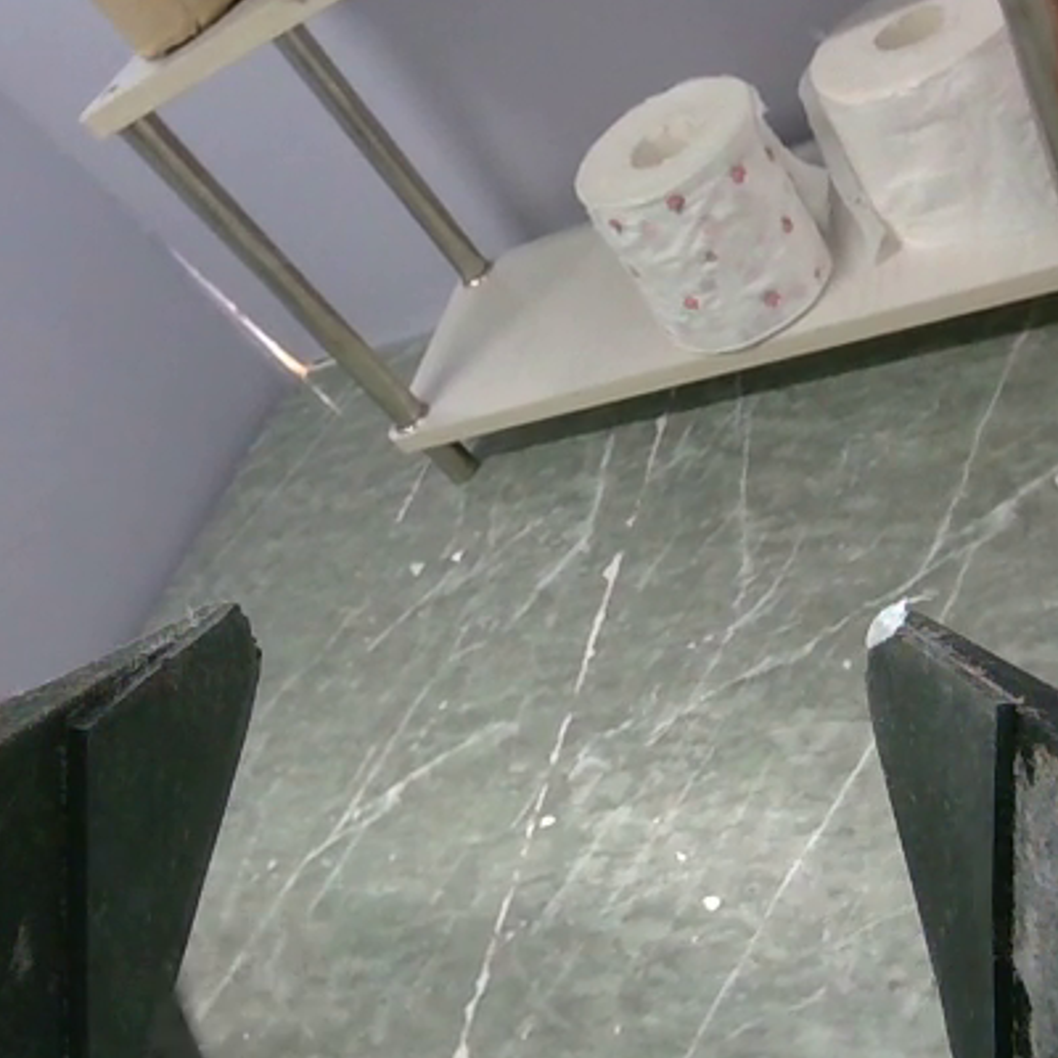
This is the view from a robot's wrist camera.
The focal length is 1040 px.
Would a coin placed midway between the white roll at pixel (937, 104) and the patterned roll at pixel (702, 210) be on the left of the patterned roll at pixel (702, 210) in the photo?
no
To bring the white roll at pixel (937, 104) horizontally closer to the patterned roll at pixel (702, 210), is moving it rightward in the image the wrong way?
yes
